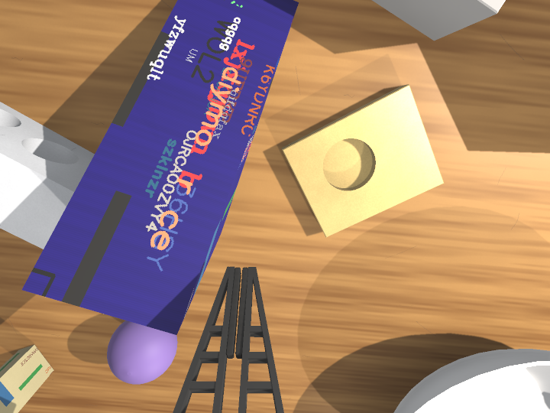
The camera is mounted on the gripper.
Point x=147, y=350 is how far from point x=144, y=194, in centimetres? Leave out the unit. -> 11.5
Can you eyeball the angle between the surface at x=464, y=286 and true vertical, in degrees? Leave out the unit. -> 90
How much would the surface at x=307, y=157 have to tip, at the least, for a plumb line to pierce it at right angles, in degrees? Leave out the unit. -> 0
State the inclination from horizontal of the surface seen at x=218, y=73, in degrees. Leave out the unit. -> 34
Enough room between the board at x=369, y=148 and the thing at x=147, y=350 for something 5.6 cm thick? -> yes
